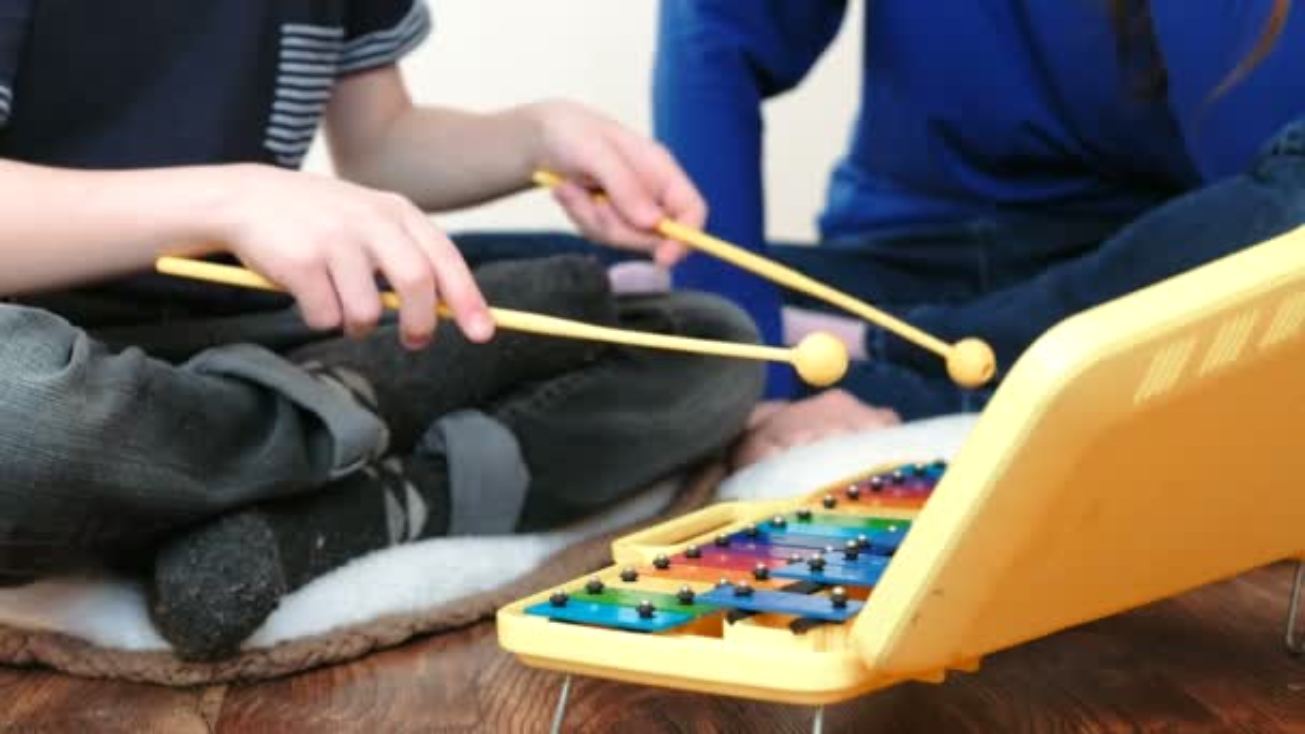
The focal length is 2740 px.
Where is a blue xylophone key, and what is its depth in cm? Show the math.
Location: (610, 617)
Edges: (526, 608), (690, 621)
Size in the image = √((690 − 526)² + (621 − 608)²) = 165 px
Physical size ≈ 4.7 cm
Depth = focal length × physical size / size in the image = 2740 × 4.7 / 165 = 78.0 cm
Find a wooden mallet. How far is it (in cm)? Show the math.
Location: (805, 355)
Edges: (155, 265), (844, 368)
Size in the image = √((844 − 155)² + (368 − 265)²) = 697 px
Physical size ≈ 21.7 cm
Depth = focal length × physical size / size in the image = 2740 × 21.7 / 697 = 85.3 cm
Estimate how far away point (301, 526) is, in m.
0.96
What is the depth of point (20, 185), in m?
0.89
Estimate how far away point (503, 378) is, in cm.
106.4
